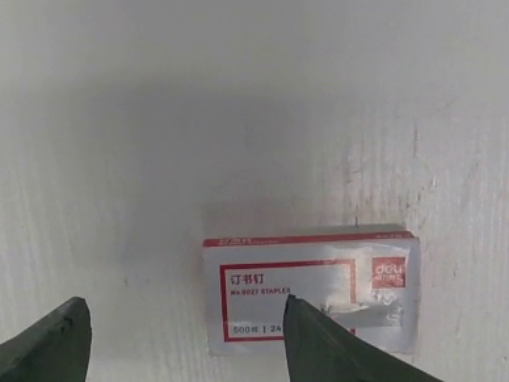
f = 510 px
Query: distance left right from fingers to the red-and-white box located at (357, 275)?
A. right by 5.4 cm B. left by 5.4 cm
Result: A.
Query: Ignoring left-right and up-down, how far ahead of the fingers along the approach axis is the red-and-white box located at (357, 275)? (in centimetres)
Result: 1.5 cm.
